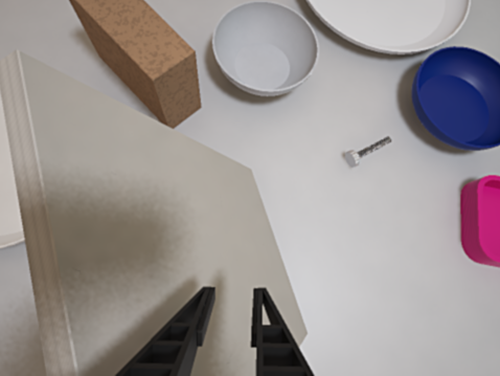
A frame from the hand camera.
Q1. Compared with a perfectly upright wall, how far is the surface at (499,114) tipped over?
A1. about 44 deg

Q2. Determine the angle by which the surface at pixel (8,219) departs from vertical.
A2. about 90 deg

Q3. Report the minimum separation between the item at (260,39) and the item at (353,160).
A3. about 8.7cm

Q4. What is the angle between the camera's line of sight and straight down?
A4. about 17 deg

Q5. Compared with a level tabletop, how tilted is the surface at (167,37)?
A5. about 0 deg

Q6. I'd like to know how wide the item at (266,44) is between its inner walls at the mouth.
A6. about 11.0cm

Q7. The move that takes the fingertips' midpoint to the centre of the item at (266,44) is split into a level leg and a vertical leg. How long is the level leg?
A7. about 24.9cm

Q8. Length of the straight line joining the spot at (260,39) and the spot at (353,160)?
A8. about 18.1cm

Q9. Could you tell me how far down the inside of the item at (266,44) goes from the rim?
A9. about 3.7cm

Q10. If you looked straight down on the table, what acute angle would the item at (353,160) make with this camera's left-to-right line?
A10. about 29 deg

